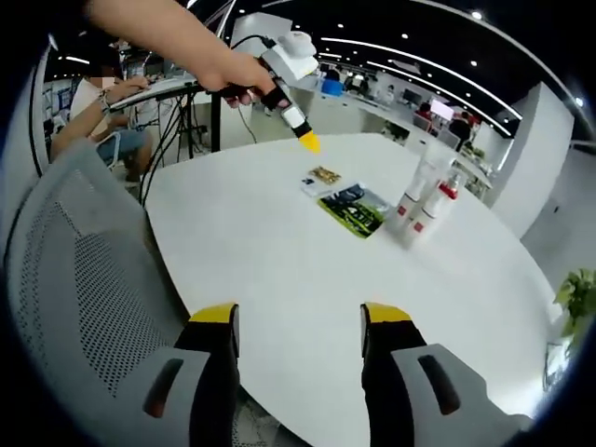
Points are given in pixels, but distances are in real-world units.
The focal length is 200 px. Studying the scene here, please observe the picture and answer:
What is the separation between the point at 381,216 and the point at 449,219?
0.279 m

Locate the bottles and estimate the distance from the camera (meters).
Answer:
(431, 207), 0.262 meters

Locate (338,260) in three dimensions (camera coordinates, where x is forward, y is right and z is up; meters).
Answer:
(0.277, 0.056, -0.058)

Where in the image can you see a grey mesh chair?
(84,279)

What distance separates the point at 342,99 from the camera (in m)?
2.538

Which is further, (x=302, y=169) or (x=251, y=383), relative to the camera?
(x=302, y=169)

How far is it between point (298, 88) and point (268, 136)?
1337mm

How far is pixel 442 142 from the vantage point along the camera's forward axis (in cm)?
250.3

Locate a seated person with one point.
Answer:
(98,102)

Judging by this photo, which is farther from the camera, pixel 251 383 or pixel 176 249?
pixel 176 249

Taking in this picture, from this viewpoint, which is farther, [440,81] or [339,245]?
[440,81]

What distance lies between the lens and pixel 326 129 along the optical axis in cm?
274.6

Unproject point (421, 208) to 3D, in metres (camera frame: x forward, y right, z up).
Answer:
(0.281, 0.200, 0.019)

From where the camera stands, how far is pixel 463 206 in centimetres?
56.6

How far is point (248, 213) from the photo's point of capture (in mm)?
310

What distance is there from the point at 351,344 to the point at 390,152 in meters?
0.811

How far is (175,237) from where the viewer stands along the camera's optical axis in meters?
0.242

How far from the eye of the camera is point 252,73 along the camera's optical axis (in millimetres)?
195

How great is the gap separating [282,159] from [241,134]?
1763 mm

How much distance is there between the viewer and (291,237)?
0.959 feet
